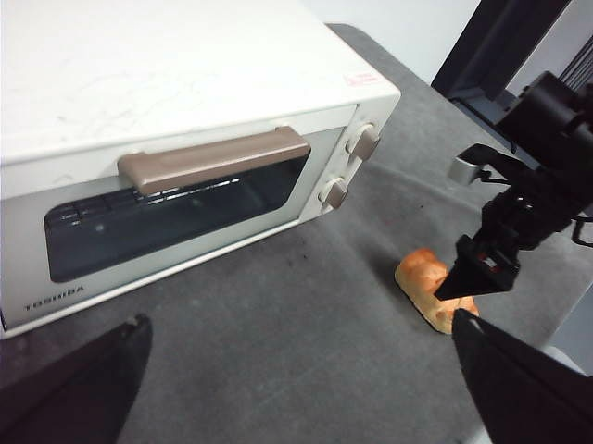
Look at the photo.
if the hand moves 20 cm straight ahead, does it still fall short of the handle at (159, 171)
No
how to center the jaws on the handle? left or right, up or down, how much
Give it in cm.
Left 8.4 cm / up 1.3 cm
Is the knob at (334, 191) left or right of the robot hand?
Right
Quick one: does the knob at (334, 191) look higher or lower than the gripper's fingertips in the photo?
Higher
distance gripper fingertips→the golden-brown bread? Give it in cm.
40.4 cm
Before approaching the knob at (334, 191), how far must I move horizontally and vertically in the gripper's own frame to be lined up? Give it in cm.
Right 3.4 cm / down 6.0 cm
